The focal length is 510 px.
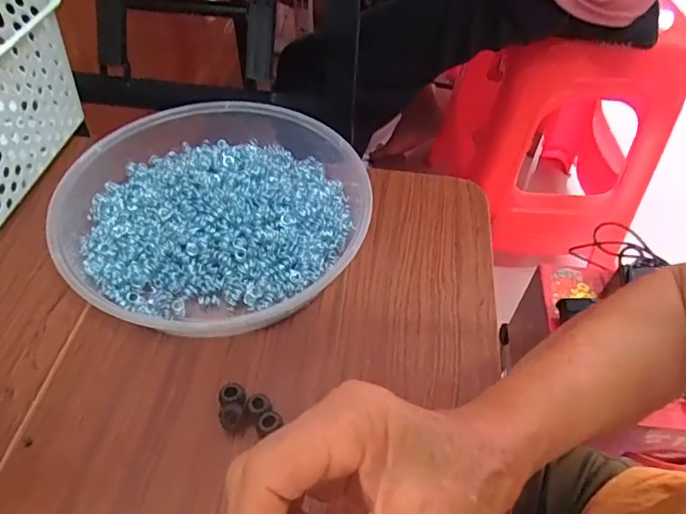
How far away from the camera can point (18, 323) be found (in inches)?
13.96

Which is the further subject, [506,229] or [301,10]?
[301,10]

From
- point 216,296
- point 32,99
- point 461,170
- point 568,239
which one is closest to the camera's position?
point 216,296

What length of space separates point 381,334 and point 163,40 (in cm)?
143.0

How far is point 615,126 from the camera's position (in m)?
0.924

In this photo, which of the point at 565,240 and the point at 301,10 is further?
the point at 301,10

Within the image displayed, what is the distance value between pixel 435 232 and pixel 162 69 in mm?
1423

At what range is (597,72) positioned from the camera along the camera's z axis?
81.9 cm

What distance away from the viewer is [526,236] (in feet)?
3.284

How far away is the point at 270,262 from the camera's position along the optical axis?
1.186ft

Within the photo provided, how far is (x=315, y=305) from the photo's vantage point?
1.203ft

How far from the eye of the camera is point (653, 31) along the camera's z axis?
0.850m

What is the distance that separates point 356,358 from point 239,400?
78 mm

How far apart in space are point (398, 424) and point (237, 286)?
0.204 m

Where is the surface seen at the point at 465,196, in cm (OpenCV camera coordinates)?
(10.5, -5.3, 44.3)

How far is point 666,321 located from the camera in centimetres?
28.7

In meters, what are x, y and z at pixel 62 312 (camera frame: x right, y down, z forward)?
(-0.196, 0.039, 0.358)

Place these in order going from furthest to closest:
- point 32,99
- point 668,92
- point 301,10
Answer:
point 301,10 > point 668,92 > point 32,99

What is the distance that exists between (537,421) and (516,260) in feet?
2.843

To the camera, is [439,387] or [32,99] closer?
[439,387]

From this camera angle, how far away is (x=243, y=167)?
384mm

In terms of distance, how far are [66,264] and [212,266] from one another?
93 millimetres

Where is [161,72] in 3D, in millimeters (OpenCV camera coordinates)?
(-556, -567, 1572)
